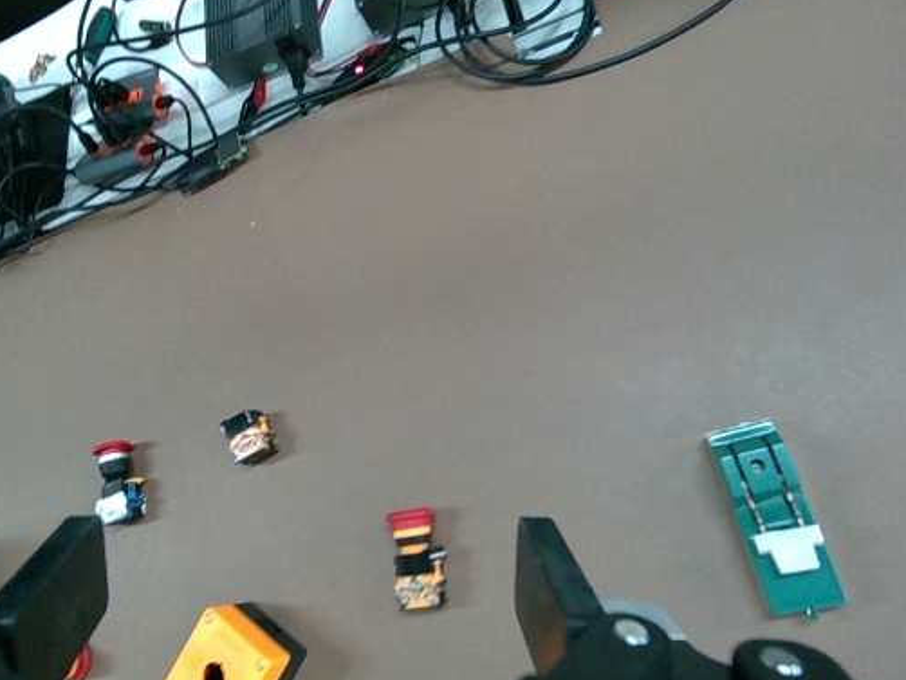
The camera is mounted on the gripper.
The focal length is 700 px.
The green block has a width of 45 millimeters.
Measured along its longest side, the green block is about 124 millimeters.
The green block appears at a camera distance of 445 millimeters.
